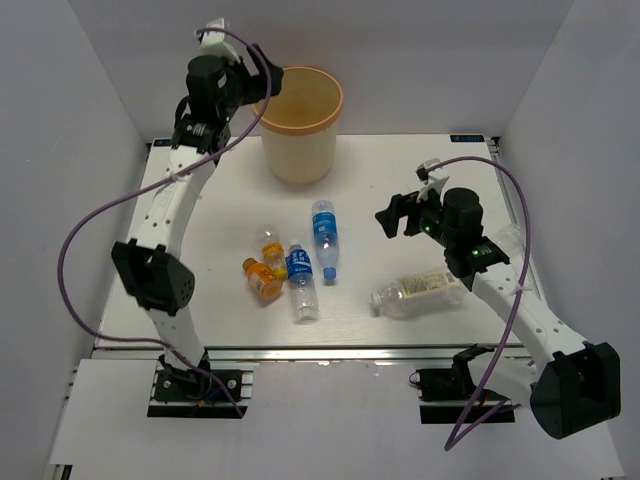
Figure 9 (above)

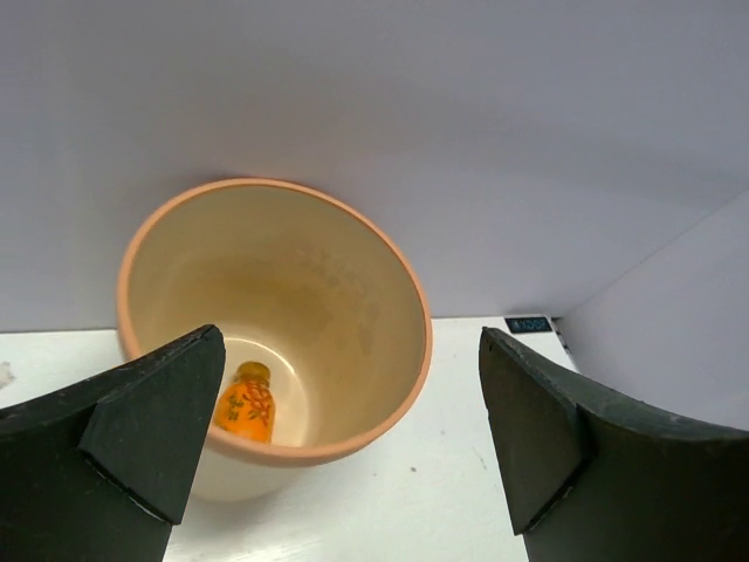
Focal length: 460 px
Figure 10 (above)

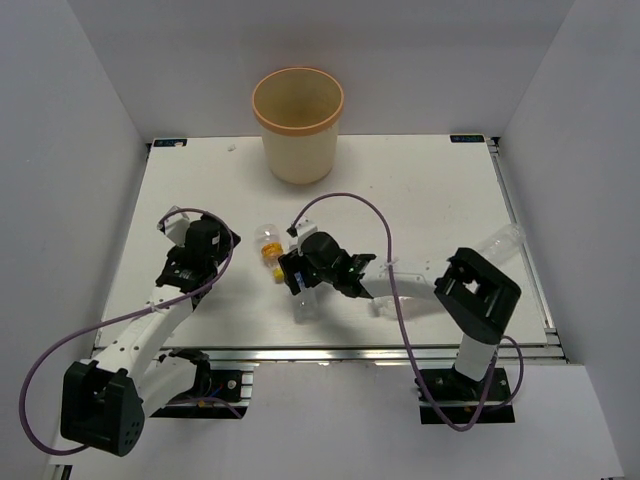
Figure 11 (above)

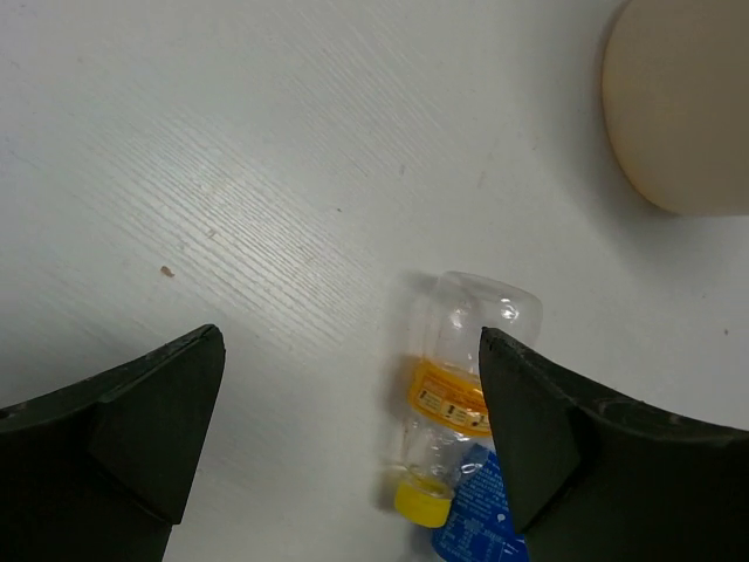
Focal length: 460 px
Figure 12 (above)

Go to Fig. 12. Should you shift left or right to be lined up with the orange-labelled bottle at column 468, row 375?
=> Right.
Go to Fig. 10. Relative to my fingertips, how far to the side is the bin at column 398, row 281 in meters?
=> Right by 0.034 meters.
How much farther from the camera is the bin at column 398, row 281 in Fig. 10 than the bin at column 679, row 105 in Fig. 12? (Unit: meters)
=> 0.104 meters.
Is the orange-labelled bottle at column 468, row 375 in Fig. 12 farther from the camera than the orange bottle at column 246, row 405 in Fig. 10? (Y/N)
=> N.
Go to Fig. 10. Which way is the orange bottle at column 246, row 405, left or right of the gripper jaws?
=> Left.
